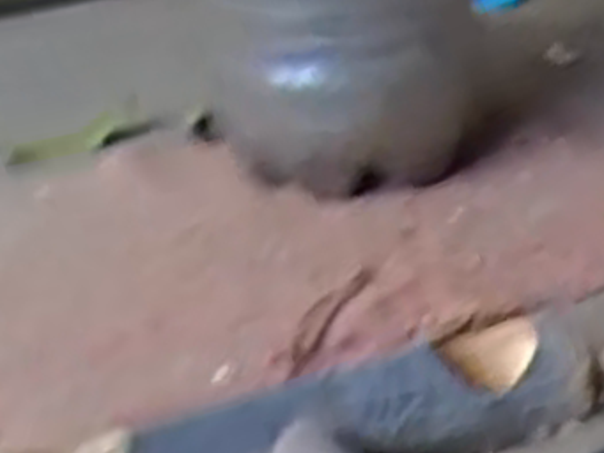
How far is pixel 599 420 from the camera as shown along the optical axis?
2.742 feet

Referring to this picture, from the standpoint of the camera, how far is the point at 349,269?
3.388ft

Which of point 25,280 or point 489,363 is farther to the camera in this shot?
point 25,280

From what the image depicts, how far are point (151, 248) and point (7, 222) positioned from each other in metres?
0.130

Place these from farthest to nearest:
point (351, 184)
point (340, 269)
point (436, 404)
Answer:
point (351, 184), point (340, 269), point (436, 404)

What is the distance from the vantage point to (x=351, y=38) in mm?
1096

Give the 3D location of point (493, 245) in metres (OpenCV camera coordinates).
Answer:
(0.142, 0.014, 1.036)

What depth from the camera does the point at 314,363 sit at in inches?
36.81

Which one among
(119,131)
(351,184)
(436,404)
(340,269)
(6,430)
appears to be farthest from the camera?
(119,131)

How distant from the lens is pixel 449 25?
123.0cm

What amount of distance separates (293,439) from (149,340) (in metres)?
0.256

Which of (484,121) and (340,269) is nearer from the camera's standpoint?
(340,269)

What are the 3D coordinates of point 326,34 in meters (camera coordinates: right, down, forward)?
(0.019, -0.149, 1.086)

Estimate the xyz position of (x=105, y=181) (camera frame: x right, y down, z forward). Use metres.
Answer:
(-0.163, -0.038, 1.201)

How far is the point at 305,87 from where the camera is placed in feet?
3.606

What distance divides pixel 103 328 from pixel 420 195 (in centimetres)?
27.0

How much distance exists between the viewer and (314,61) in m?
1.093

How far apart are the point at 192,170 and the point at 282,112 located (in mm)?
135

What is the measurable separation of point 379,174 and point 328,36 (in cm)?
12.8

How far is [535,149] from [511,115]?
0.057 m

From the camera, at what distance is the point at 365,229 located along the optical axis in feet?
3.588

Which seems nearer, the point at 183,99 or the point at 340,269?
the point at 340,269

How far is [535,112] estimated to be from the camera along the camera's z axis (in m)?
1.210
